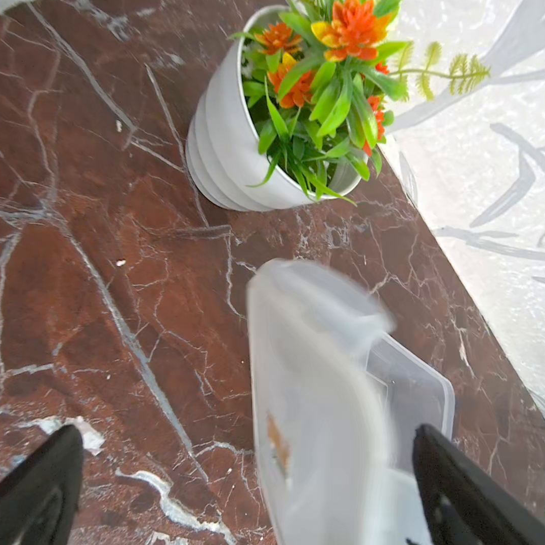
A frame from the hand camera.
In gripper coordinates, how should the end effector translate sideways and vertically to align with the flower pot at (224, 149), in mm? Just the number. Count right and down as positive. (-17, -41)
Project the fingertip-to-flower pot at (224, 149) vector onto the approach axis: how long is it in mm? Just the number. 176
